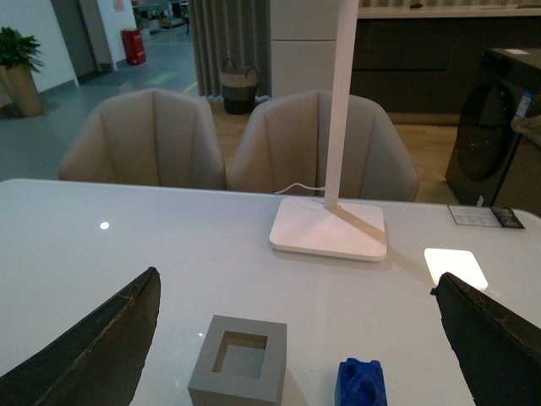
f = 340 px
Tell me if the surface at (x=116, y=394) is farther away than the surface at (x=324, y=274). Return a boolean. false
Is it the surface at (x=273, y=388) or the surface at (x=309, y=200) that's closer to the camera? surface at (x=273, y=388)
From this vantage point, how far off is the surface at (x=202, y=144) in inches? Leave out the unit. 35.9
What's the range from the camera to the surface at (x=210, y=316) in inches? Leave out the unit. 20.0
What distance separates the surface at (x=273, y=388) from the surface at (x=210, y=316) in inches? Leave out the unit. 8.0
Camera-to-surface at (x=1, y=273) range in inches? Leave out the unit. 23.7
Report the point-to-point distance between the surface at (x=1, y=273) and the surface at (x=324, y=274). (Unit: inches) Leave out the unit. 22.8
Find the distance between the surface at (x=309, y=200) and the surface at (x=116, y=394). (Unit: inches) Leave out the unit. 26.9
